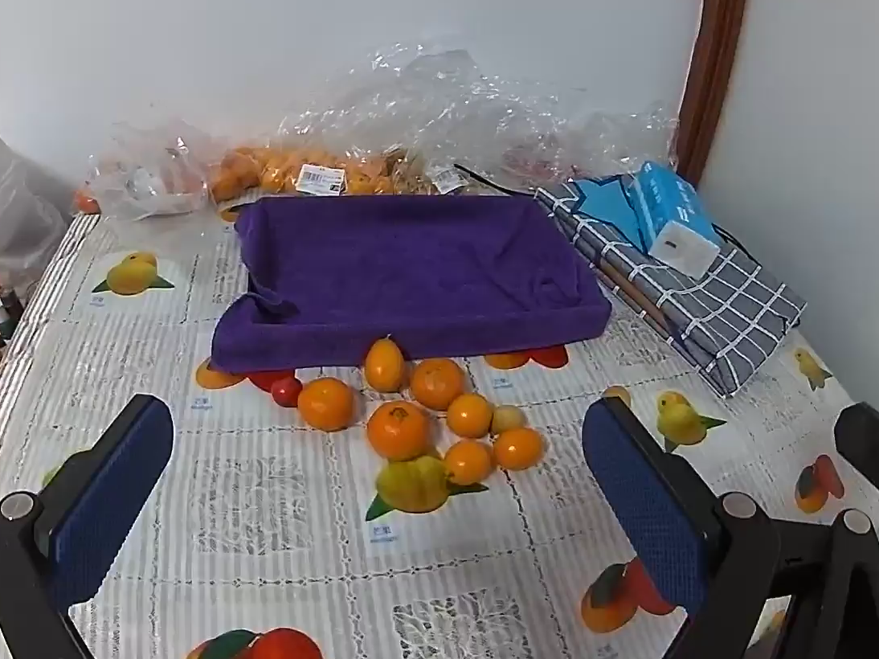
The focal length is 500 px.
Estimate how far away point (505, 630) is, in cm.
23.1
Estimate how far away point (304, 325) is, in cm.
38.6
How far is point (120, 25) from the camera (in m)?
0.541
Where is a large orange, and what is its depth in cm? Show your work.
Position in the image: (397, 424)
Edges: (366, 430), (429, 430)
Size in the image = 429 − 366 = 63 px
Physical size ≈ 4.3 cm
Depth = focal length × physical size ÷ size in the image = 500 × 4.3 ÷ 63 = 34.1 cm
